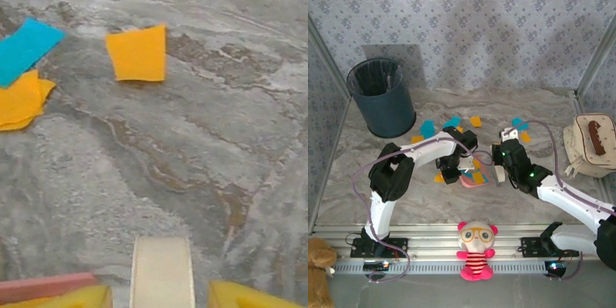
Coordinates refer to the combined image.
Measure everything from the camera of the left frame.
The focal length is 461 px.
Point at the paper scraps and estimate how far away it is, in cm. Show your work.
Location: (135, 50)
Edges: (108, 52), (166, 52)
Apparent size = 166 - 108 = 58 px
Physical size ≈ 4.8 cm
Depth = focal length · physical size / apparent size = 461 · 4.8 / 58 = 38.2 cm
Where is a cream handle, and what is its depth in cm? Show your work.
Location: (162, 285)
Edges: (131, 292), (194, 292)
Apparent size = 194 - 131 = 63 px
Physical size ≈ 1.3 cm
Depth = focal length · physical size / apparent size = 461 · 1.3 / 63 = 9.5 cm
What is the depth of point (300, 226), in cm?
28.1
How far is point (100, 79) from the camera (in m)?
0.36
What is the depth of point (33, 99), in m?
0.36
